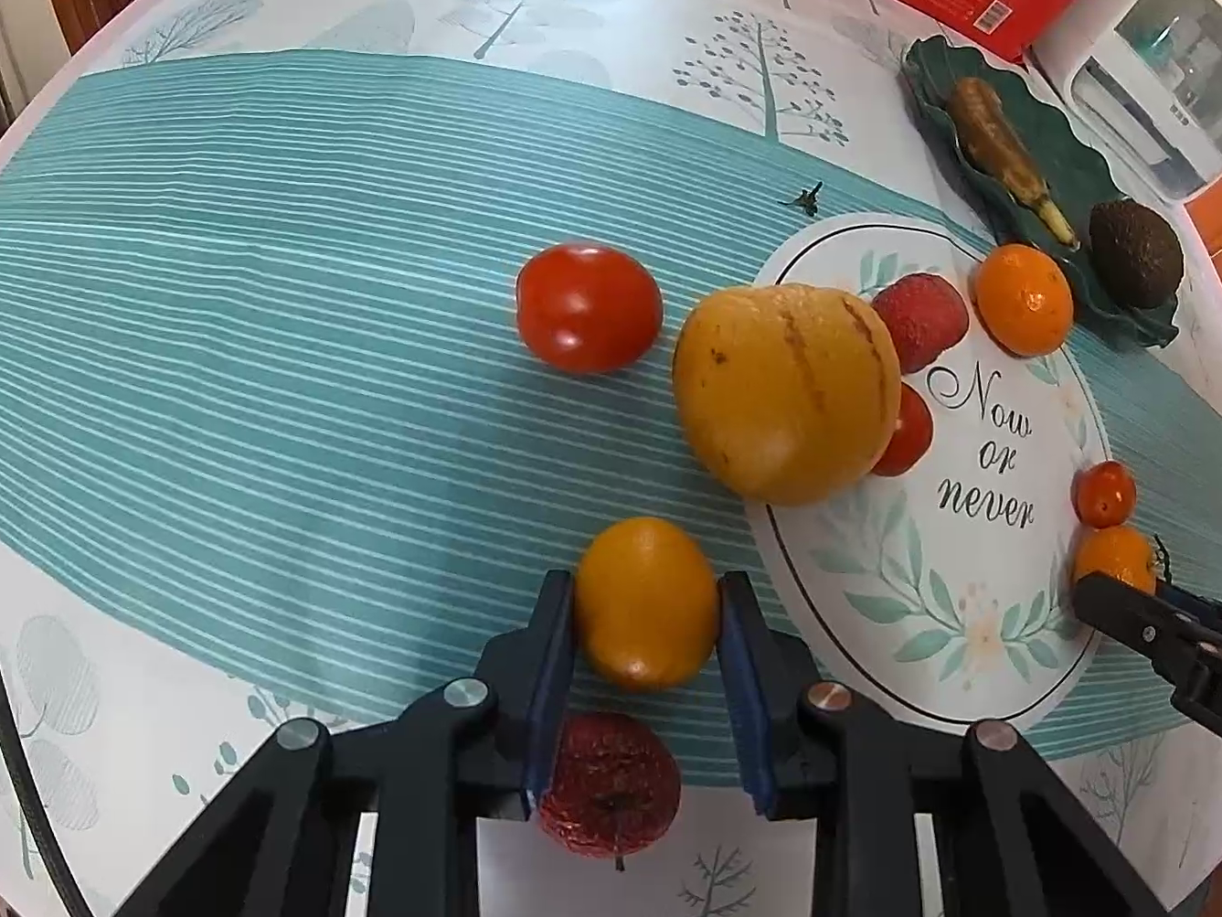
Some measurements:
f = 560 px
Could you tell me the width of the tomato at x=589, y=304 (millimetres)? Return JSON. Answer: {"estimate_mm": 36}
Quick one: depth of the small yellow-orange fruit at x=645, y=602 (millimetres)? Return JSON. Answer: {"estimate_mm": 102}
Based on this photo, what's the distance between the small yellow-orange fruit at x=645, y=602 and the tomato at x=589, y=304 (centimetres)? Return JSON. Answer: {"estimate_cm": 6.7}
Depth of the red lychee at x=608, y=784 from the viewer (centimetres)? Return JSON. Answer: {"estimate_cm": 9.3}
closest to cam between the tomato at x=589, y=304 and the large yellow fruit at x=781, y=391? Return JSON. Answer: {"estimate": "large yellow fruit"}
